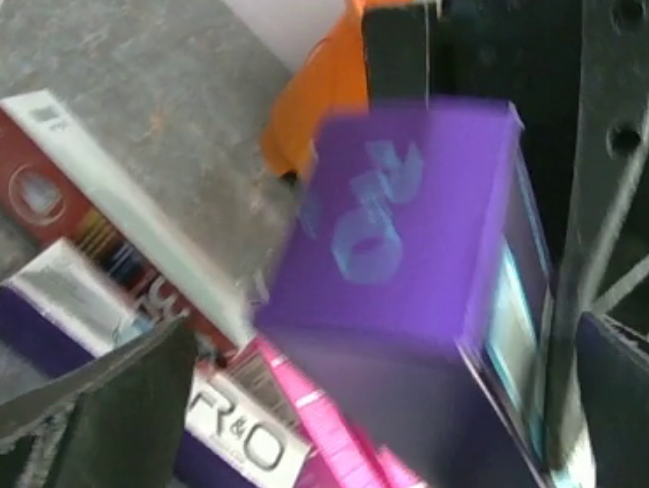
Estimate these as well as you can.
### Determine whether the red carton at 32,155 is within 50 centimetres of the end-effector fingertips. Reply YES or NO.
YES

